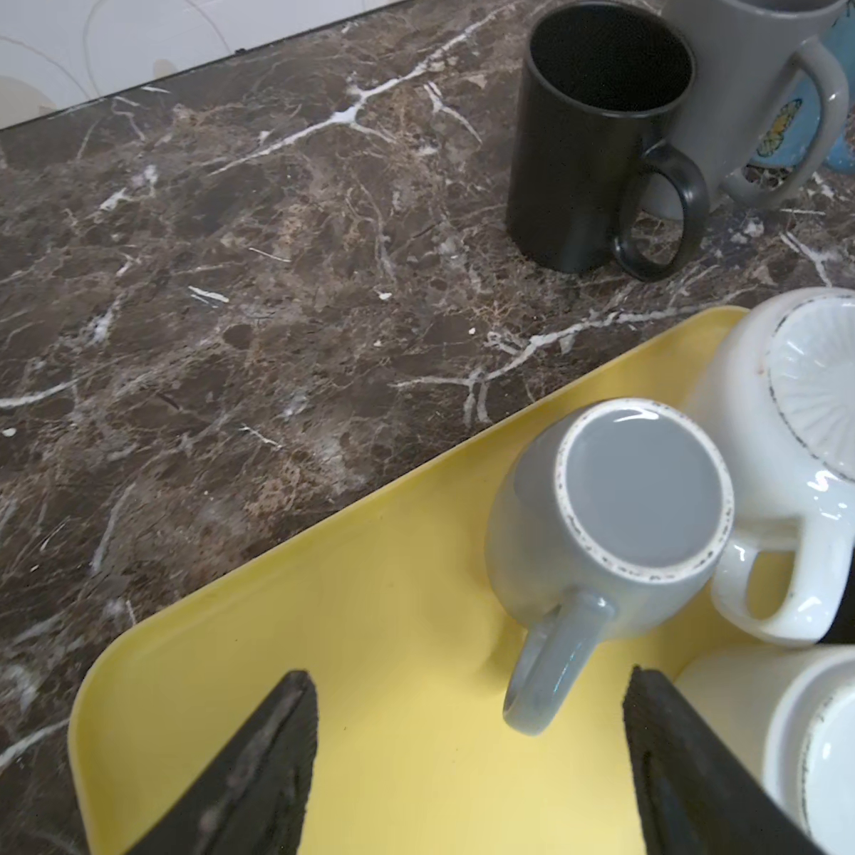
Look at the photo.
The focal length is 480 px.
Sweeping a sheet leftward across the whole view, which ends up covered last: the tall grey mug at x=614, y=506 or the blue butterfly mug at x=799, y=117? Format: JSON
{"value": "the tall grey mug"}
Which side of the black mug at x=609, y=69 do I nudge, right or left, so it ends up farther from the middle of the image? Format: JSON
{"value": "left"}
For a loop over y counting up from 0 in top-left-origin pixel coordinates, which is reached first, the blue butterfly mug at x=799, y=117 or the tall grey mug at x=614, y=506? Format: JSON
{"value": "the blue butterfly mug"}
Starting at the tall grey mug at x=614, y=506 and applying the offset to the blue butterfly mug at x=799, y=117 twice, on which side of the blue butterfly mug at x=799, y=117 do you land, left or right? Format: JSON
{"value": "right"}
Someone ordered these by distance from the lens, farthest first: the tall grey mug at x=614, y=506, then the black mug at x=609, y=69. Is that correct or wrong? Format: JSON
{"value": "wrong"}
